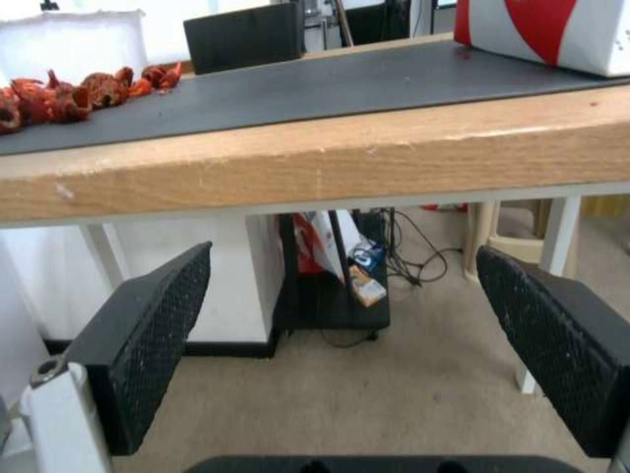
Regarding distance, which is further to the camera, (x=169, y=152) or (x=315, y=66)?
(x=315, y=66)

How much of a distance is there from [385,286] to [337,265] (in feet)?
0.64

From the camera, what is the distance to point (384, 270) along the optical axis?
1.30 meters

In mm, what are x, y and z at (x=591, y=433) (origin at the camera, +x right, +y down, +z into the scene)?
(61, 32, 70)

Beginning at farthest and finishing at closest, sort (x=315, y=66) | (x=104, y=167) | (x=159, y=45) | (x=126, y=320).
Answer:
(x=159, y=45) > (x=315, y=66) > (x=104, y=167) > (x=126, y=320)

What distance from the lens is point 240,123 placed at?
0.21 meters

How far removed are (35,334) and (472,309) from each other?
1.70 metres

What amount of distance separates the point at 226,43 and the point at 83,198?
1.715 ft

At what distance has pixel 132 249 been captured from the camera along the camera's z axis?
1067mm

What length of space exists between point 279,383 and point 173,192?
3.170ft

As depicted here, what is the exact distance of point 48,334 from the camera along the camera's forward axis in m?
1.29

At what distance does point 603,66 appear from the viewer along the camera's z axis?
0.557 feet

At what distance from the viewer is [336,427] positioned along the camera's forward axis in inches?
36.50

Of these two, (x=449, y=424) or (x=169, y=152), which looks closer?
(x=169, y=152)

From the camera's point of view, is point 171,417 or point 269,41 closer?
point 269,41

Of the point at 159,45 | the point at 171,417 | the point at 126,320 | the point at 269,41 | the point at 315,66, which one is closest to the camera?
the point at 126,320

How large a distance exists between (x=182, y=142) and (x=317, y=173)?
3.77 inches

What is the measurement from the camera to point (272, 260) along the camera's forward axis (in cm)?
121.5

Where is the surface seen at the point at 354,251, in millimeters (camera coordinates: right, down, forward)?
(163, 37, 1345)

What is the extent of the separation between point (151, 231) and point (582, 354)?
44.41 inches

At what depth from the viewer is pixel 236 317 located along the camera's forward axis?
1114 mm

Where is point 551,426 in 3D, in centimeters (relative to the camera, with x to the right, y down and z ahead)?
(63.6, 37.6, 85.7)

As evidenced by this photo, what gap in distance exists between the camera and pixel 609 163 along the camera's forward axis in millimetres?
134
